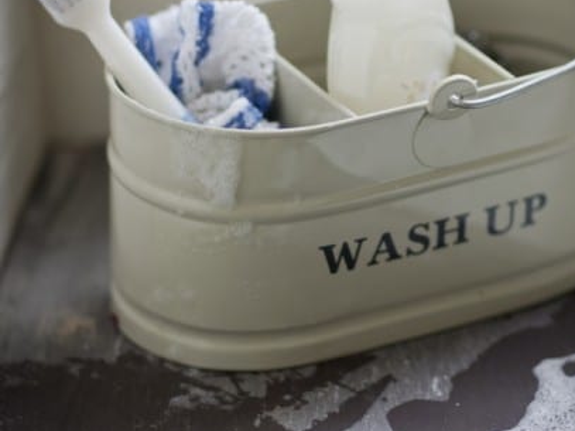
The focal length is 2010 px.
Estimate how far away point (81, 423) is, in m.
1.153
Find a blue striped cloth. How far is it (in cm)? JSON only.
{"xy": [212, 58], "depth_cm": 120.5}
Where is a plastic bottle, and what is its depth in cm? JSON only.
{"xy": [389, 2], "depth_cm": 115.9}
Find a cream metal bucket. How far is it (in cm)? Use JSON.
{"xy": [380, 184], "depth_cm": 113.9}
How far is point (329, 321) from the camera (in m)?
1.177
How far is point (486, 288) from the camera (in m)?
1.219
